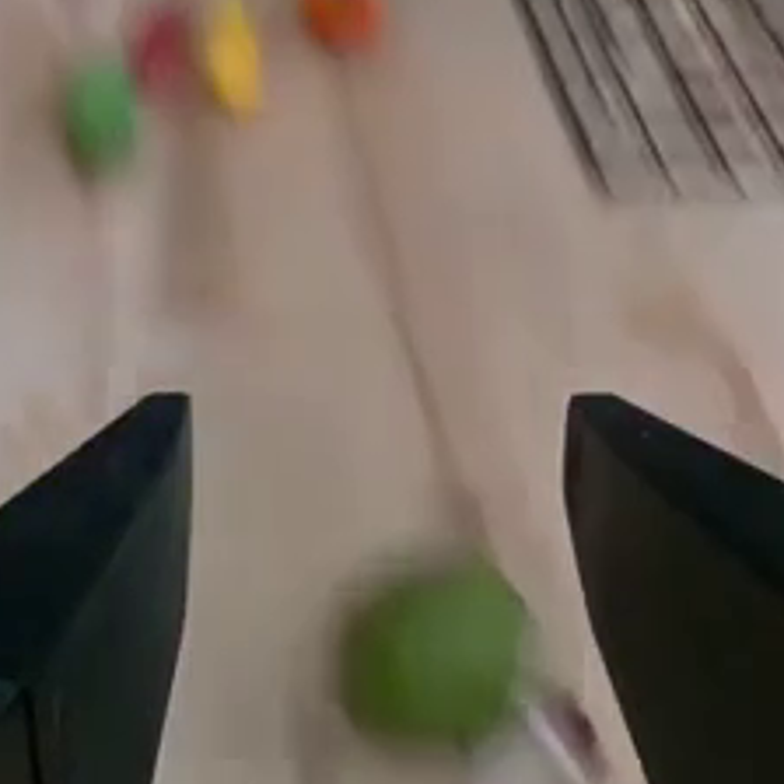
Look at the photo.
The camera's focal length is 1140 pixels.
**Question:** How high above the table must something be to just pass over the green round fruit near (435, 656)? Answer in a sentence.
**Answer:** The top of the green round fruit near (435, 656) is 0.039 m above the table.

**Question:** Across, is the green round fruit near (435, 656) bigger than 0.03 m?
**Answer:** Yes

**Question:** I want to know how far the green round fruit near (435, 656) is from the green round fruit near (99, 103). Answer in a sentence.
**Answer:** The straight-line distance between the green round fruit near (435, 656) and the green round fruit near (99, 103) is 0.227 m.

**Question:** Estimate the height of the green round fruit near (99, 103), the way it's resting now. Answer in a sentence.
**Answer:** As it sits, the green round fruit near (99, 103) is 0.025 m tall.

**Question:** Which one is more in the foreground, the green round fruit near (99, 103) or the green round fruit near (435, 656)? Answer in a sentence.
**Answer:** Between the green round fruit near (99, 103) and the green round fruit near (435, 656), the lens is nearest to the green round fruit near (435, 656).

